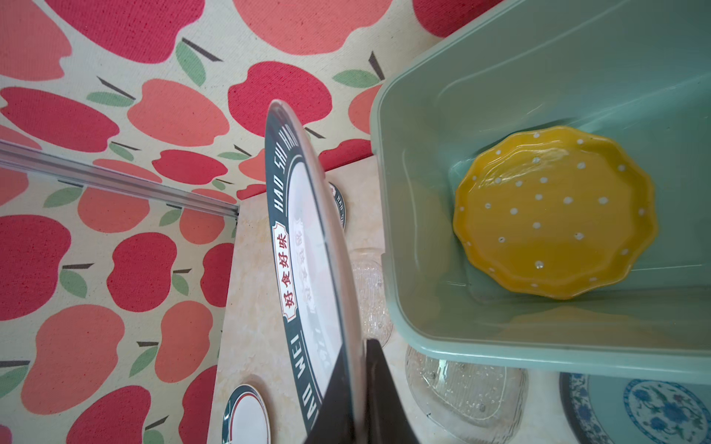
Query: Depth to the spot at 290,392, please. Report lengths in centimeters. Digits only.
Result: 50.6
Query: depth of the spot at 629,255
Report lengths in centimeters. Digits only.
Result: 25.0
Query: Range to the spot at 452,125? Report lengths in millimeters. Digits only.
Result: 319
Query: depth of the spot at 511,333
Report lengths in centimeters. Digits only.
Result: 18.4
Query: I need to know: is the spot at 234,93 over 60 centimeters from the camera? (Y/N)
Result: N.
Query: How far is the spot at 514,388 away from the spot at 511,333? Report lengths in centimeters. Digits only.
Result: 17.8
